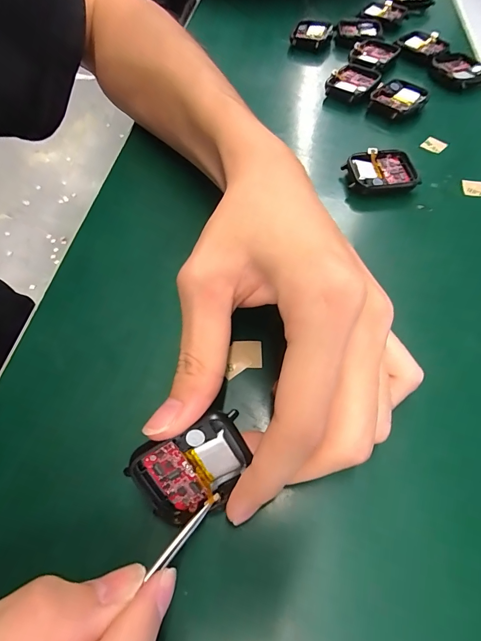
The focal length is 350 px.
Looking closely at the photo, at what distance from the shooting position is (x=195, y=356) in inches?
5.27

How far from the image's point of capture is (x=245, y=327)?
187 mm

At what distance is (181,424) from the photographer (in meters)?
0.126

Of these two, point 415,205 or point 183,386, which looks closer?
point 183,386

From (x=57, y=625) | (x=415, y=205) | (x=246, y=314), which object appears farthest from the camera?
(x=415, y=205)

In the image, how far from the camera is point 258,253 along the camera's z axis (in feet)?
0.446

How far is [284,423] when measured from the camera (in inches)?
4.61

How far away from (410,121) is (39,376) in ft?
1.059

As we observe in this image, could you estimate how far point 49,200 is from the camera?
133.3 centimetres

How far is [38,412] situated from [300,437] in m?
0.129

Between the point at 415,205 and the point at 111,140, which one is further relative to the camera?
the point at 111,140

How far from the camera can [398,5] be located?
372 mm

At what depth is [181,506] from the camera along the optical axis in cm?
14.1

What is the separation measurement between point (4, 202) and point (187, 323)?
1.542 m

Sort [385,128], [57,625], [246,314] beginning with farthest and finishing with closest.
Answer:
[385,128] → [246,314] → [57,625]

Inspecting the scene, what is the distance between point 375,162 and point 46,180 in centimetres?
149.8

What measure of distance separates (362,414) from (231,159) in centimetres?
13.3

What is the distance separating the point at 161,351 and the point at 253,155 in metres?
0.111

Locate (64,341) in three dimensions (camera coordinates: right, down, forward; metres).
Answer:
(-0.095, 0.012, 0.188)

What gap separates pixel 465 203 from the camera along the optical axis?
0.236m

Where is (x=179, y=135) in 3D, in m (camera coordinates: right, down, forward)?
(-0.039, -0.119, 0.224)

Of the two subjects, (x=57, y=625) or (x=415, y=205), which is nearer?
(x=57, y=625)

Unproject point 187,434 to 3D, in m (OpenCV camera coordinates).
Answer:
(-0.020, 0.044, 0.132)
